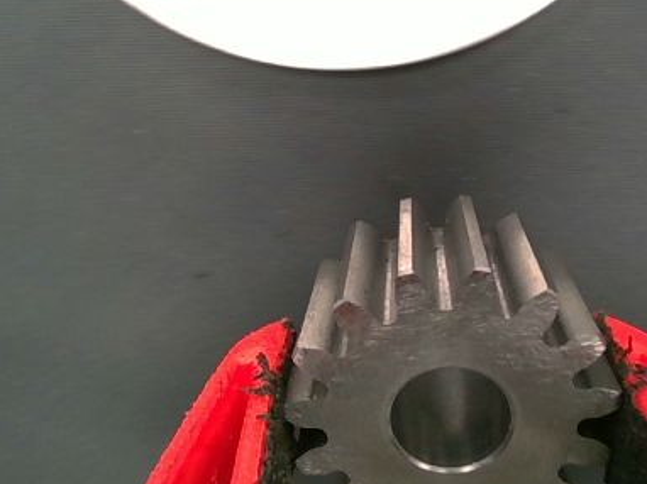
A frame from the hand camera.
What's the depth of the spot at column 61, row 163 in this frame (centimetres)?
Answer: 14.2 centimetres
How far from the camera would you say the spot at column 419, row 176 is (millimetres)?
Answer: 135 millimetres
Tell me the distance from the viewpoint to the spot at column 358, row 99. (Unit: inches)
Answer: 5.1 inches
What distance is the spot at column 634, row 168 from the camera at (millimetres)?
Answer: 131 millimetres
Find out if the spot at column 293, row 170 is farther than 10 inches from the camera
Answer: no
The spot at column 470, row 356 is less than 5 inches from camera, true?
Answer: yes
